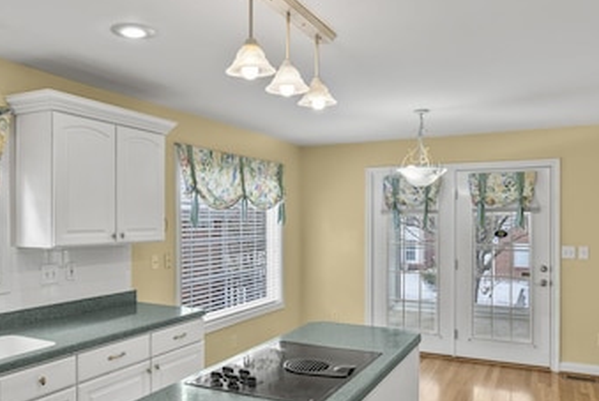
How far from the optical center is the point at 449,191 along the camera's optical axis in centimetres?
561

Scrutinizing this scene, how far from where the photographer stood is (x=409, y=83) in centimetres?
351

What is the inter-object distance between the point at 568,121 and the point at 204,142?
3.18 meters

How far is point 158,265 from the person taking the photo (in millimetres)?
4016

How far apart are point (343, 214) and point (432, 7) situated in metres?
3.94

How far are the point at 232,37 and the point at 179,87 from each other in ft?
3.47

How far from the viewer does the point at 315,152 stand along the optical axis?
628 cm

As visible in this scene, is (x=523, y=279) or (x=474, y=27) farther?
(x=523, y=279)

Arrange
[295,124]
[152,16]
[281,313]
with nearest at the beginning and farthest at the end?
[152,16] → [295,124] → [281,313]

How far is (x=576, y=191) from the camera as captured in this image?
510 cm

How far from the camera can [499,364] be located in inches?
211

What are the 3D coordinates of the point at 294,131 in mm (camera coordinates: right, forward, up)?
(-61, 5319, 670)

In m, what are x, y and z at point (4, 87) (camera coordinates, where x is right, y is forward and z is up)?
(-1.64, 2.94, 0.62)

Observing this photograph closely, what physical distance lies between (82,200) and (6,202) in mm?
406

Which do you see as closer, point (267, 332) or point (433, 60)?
point (433, 60)

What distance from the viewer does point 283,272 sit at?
5.91 m

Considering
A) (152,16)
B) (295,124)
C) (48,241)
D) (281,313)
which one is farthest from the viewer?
(281,313)

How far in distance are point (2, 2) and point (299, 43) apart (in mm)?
1334

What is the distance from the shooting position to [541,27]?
255 cm

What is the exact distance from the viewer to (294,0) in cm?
219

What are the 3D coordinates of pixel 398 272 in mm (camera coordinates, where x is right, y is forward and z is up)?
(1073, 5887, -801)

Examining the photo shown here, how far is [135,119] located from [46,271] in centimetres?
107

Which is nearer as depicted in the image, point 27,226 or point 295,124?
point 27,226
